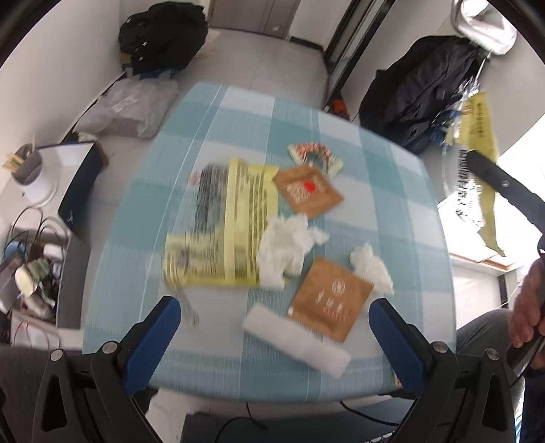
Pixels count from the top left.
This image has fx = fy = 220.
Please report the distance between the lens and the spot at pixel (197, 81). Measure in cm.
99 cm.
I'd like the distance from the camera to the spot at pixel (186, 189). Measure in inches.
8 in.
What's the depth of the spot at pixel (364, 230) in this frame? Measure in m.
0.24 m.
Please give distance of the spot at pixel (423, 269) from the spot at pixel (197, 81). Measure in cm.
128 cm.
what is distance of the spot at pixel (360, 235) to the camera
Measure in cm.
24 cm.
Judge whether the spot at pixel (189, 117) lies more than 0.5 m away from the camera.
No.
